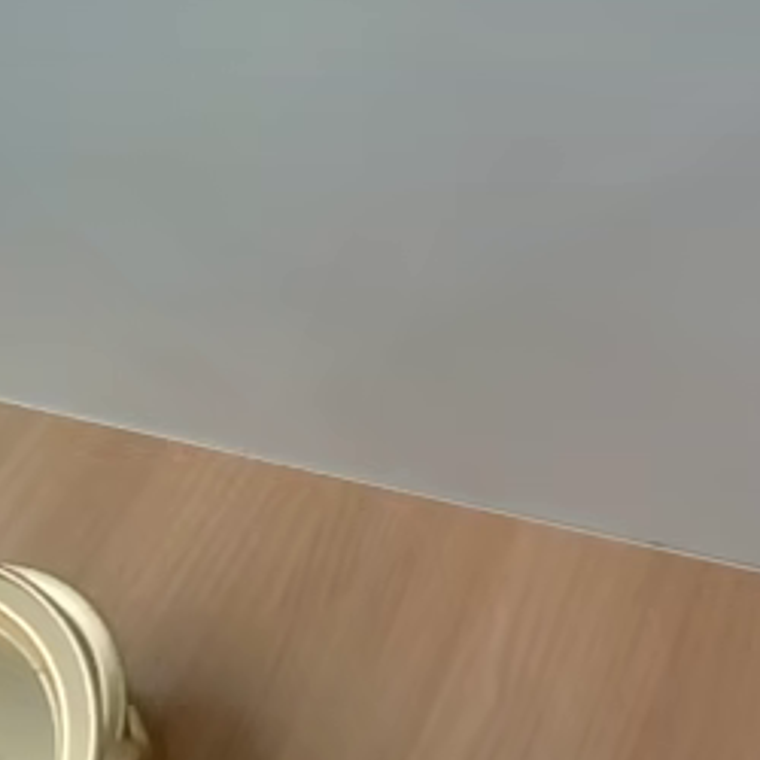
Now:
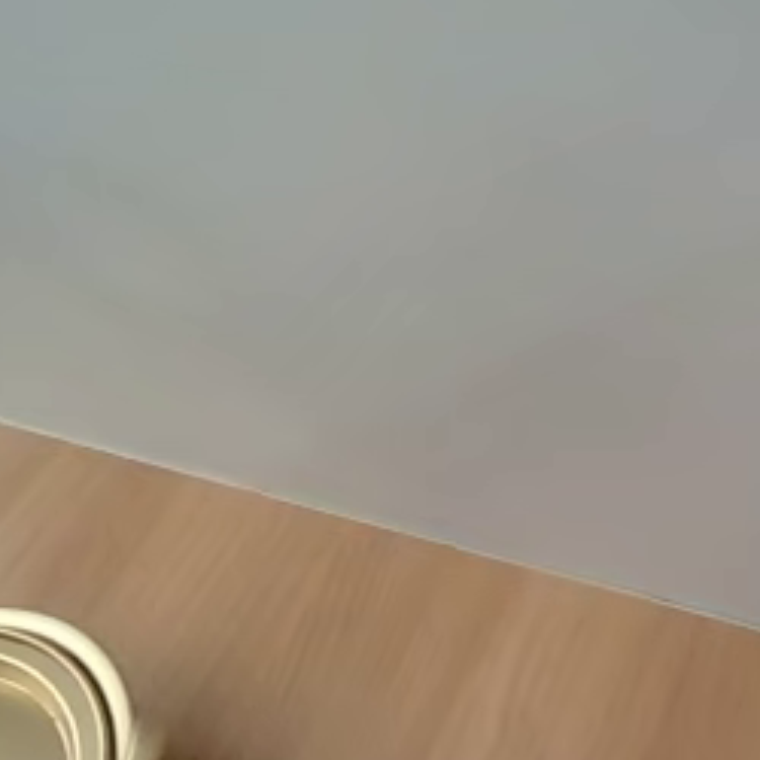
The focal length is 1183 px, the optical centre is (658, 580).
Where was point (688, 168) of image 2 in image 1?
[647, 76]
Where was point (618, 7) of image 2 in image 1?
out of view
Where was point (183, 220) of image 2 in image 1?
[128, 168]
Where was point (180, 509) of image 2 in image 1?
[164, 474]
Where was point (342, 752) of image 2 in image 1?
[337, 718]
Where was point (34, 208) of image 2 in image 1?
out of view
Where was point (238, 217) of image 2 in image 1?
[183, 161]
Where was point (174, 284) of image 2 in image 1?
[129, 238]
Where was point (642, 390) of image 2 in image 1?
[621, 325]
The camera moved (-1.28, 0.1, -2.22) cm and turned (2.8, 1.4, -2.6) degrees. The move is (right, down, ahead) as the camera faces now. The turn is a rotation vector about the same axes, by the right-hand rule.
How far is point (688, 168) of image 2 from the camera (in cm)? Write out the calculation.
Same point in image 1: (647, 76)
Lens distortion: small
With the camera's turn undone = (647, 76) rotated by (-2.8, -1.4, 2.6) degrees = (640, 142)
Parallax in x = 640 - 688 = -48 px
Pixels from centre = 640 - 658 = -18 px
Depth = (focal length × move right - pixels from centre × move ahead) / parallax = (1183 × (-1.28) - (-18) × (-2.22)) / (-48) = (-1514.24 - 39.96) / (-48) = -1554.2 / (-48) = 32.4 cm
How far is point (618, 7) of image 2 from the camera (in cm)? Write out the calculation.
Same point in image 1: out of view, so can't triangulate
Depth by eye ≈ 28.1 cm
